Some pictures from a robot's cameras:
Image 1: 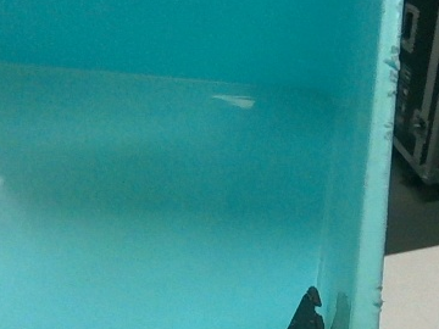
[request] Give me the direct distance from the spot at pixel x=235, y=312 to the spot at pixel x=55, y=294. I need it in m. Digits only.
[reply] 0.063
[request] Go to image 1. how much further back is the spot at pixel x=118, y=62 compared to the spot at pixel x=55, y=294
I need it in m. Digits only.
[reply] 0.041
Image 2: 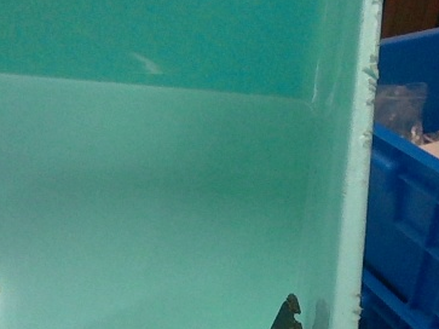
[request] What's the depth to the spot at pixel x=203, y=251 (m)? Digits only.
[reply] 0.180
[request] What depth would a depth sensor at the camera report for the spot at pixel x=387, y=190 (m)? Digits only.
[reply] 0.402
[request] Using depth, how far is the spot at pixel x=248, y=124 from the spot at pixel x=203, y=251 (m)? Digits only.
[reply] 0.053
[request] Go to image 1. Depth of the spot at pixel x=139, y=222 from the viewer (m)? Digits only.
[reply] 0.183
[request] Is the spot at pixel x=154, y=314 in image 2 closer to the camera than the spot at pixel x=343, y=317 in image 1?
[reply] no
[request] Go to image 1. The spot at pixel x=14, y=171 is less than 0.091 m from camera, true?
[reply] no
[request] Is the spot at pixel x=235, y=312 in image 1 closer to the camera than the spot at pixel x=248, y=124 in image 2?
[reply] yes
